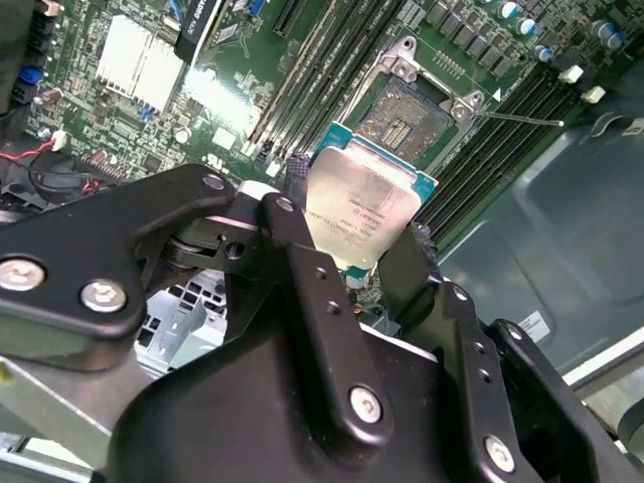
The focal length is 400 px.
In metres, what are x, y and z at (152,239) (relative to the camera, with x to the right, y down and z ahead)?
(-0.035, 0.000, 0.082)

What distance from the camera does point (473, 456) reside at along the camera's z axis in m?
0.063

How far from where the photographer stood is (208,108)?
10.34 inches

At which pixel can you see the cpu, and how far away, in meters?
(371,201), 0.143 meters

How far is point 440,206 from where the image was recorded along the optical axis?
0.293 meters

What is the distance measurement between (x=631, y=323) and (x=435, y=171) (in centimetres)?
15.2

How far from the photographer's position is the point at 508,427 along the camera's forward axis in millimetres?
73

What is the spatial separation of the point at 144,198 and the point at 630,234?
214 mm

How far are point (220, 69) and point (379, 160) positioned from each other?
6.16 inches

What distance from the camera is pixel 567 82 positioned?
228 mm

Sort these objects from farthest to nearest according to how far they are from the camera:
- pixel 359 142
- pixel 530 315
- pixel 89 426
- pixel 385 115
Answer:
pixel 385 115 > pixel 530 315 > pixel 359 142 > pixel 89 426

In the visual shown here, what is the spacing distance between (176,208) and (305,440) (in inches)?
2.16

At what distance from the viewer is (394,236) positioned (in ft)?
0.497

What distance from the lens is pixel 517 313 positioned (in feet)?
0.739

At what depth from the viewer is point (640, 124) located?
0.214m

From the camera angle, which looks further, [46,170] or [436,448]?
[46,170]

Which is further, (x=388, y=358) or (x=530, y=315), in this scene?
(x=530, y=315)

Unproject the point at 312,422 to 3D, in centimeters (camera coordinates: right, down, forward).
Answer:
(-0.1, 2.8, 6.2)
